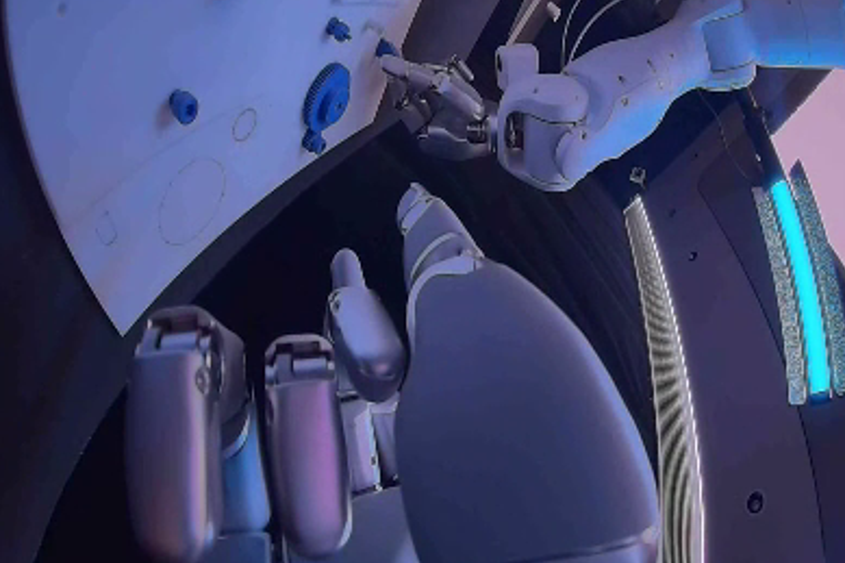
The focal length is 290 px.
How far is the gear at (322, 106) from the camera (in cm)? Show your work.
Real size: about 7.6 cm
Edge pixels: (303, 146), (342, 68)
Size in the image = sqrt((342 - 303)^2 + (146 - 68)^2) = 87 px
Distance = focal length * real size / size in the image = 290 * 7.6 / 87 = 25.3 cm
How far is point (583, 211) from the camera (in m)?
1.781
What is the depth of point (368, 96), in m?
0.352
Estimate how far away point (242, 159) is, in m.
0.204
